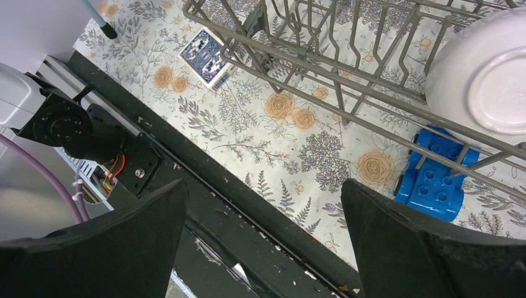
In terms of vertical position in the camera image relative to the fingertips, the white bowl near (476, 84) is further up.
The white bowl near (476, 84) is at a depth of 189 millimeters.
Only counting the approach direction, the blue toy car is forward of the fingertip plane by 52 millimeters.
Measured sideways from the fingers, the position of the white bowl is 151 millimeters to the right.
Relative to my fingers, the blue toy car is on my right.
